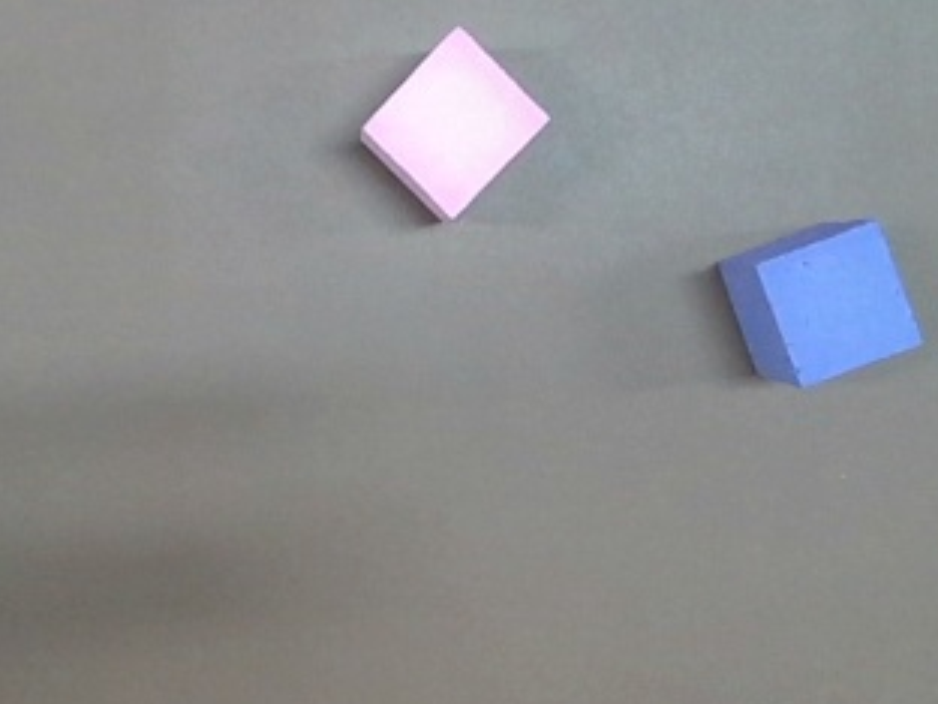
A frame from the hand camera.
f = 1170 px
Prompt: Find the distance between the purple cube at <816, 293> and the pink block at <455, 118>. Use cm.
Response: About 18.1cm

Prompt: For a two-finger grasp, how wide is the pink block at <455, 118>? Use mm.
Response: About 65mm

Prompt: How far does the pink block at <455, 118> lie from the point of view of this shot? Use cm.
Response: About 52.2cm

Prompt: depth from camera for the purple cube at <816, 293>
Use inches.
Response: About 20.6in

